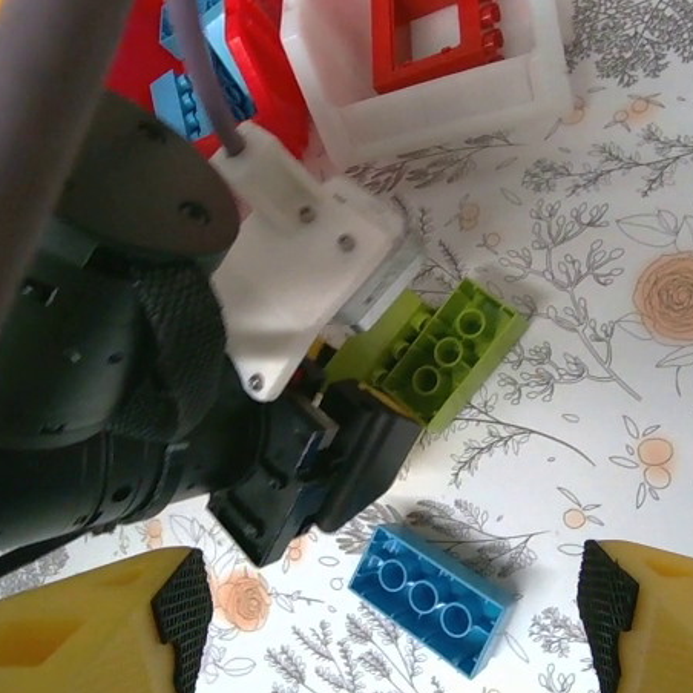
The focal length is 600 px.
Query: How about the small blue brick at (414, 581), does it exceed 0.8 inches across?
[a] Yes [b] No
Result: [a] Yes
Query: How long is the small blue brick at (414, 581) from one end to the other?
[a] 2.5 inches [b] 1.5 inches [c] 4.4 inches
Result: [a] 2.5 inches
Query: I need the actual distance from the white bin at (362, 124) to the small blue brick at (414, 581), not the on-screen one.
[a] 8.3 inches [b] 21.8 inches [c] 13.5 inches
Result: [a] 8.3 inches
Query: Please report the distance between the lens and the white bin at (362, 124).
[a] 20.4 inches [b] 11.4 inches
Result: [b] 11.4 inches
